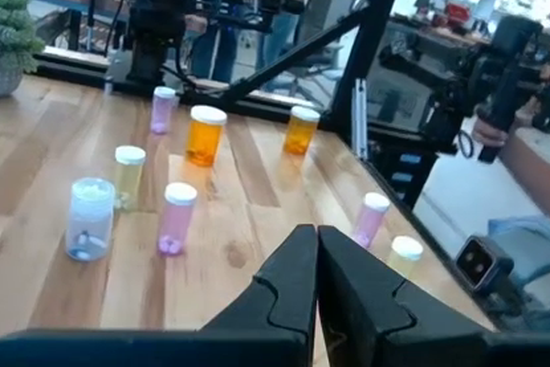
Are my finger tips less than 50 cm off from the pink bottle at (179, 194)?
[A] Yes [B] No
A
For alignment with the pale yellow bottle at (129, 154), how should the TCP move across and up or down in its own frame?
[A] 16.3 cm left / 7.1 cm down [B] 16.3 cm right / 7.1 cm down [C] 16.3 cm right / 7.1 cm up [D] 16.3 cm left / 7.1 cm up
A
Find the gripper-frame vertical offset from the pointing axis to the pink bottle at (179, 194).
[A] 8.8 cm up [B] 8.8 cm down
B
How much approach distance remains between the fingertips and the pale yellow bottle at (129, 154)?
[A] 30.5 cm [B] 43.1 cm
A
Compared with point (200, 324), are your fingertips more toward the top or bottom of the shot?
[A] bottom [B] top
B
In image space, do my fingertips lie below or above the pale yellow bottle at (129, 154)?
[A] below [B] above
A
